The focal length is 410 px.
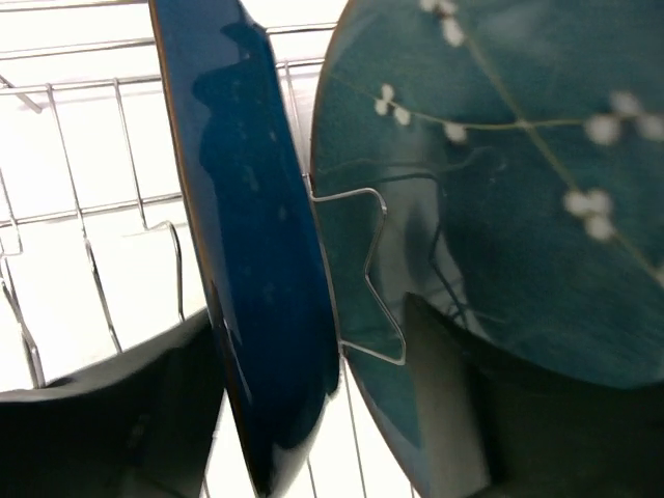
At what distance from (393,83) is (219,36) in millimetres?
77

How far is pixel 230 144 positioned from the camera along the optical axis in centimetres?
9.7

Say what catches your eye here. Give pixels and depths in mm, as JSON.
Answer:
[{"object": "teal plate", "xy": [519, 208], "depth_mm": 124}, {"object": "bent tine", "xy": [366, 272], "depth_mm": 197}]

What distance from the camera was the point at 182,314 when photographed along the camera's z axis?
0.791ft

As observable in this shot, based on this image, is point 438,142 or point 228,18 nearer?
point 228,18

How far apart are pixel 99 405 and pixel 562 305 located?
0.116 metres

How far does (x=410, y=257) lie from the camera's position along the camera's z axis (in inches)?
6.81

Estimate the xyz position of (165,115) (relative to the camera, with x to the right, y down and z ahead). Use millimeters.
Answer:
(-96, -78, 233)

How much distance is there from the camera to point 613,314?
4.05 inches

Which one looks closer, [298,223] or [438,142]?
[298,223]

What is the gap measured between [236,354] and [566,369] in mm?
94

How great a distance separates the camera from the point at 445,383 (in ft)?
0.317

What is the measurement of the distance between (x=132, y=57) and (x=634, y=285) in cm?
25.4

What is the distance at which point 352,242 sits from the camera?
202mm

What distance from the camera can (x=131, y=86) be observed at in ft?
0.747

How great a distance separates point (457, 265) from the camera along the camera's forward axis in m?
0.154

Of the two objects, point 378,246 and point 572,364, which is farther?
point 378,246

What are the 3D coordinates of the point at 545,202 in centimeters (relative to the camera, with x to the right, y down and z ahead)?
(5.9, -1.4, 11.4)
